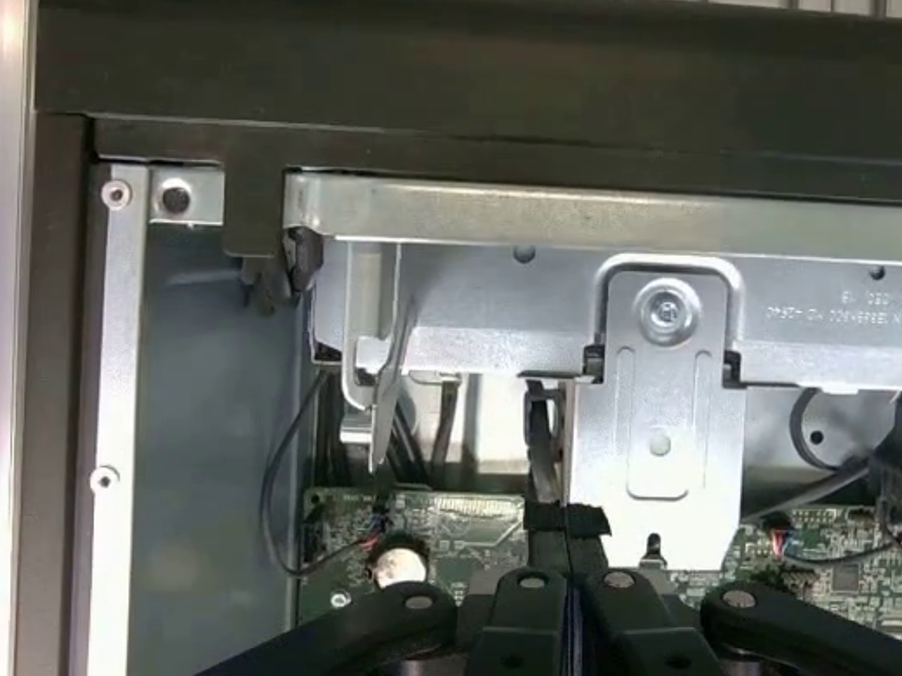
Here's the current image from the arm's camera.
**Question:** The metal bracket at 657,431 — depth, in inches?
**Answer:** 7.7

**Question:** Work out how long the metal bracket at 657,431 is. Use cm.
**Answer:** 7.4

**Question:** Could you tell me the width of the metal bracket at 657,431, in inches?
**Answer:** 1.9

